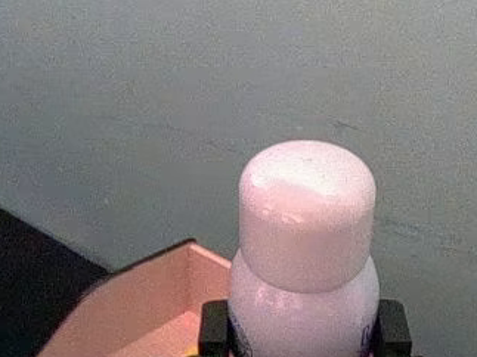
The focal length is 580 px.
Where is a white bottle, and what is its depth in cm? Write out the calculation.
Location: (303, 278)
Opposite edges: (230, 295), (376, 290)
Span in the image = sqrt((376 - 230)^2 + (295 - 290)^2) = 146 px
Physical span ≈ 3.7 cm
Depth = focal length * physical span / span in the image = 580 * 3.7 / 146 = 14.7 cm
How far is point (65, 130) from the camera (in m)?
0.614
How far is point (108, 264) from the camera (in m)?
0.630
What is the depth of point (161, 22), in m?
0.481
